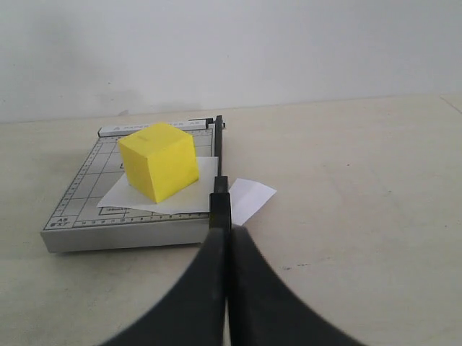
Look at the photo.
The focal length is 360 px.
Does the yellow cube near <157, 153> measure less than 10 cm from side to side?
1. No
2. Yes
2
